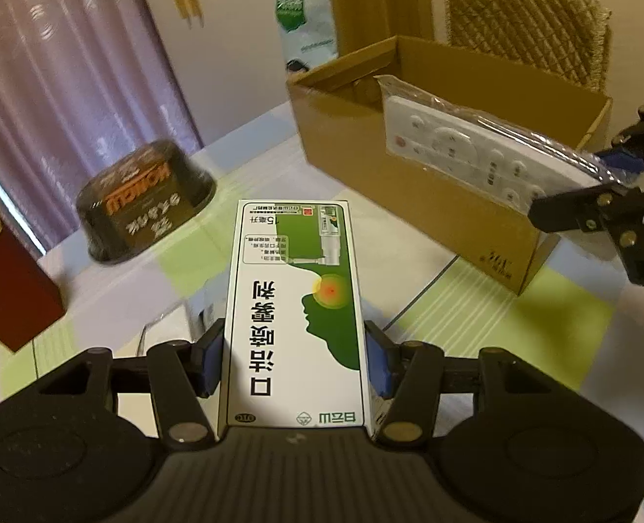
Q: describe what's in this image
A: A black gripper holds a green-and-white box with Chinese text over a table with a checked cloth, with an open cardboard box, a plastic-wrapped power strip and a dark package with orange lettering nearby.
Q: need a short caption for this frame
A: A robot gripper grasps a small printed carton above a cluttered table.
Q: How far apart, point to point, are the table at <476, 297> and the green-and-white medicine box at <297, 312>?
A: 232 millimeters.
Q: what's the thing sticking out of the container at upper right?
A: It's a white power strip wrapped in clear plastic.
